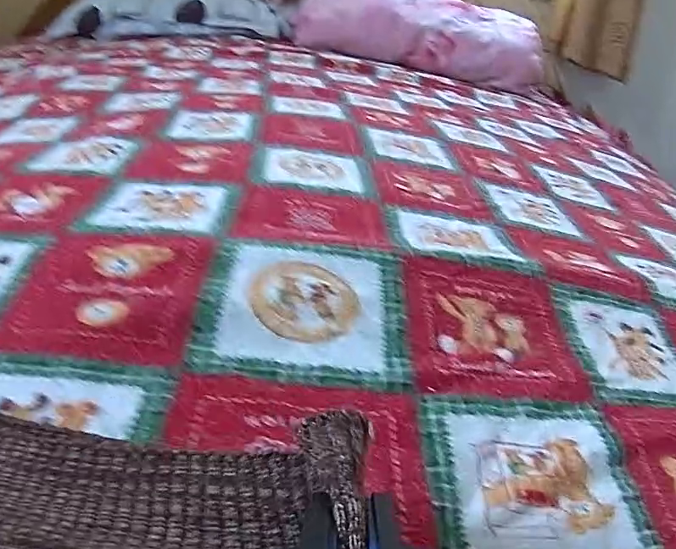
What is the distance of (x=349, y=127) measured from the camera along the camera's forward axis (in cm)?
51.8

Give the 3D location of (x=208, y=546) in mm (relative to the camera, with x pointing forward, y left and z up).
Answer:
(112, 33, -66)

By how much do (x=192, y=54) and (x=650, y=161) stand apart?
1560 millimetres

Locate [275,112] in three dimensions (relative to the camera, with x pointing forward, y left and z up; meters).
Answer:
(0.532, 0.065, 0.174)

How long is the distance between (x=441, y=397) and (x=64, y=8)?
1.67 meters

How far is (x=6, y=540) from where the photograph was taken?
0.10 meters

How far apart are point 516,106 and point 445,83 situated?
0.461 feet

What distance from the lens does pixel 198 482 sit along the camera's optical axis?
0.13 meters

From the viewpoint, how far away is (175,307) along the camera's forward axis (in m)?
0.22

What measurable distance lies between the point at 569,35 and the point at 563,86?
0.602 feet

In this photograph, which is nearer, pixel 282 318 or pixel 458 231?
pixel 282 318

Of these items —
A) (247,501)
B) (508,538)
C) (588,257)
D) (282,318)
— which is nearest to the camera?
(247,501)

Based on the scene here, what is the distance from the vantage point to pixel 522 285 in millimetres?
298

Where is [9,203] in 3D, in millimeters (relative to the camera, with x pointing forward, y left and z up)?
(290, 212, 56)

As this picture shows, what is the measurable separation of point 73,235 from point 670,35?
1891mm

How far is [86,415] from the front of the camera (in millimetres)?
166

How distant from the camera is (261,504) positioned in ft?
0.41

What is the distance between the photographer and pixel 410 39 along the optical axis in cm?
104.7

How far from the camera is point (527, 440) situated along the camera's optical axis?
0.19m

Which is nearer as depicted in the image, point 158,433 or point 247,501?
point 247,501

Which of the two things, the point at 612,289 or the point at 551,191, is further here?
the point at 551,191

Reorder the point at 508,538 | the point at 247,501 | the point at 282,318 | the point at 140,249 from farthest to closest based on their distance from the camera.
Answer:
1. the point at 140,249
2. the point at 282,318
3. the point at 508,538
4. the point at 247,501

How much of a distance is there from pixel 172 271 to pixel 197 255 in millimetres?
20
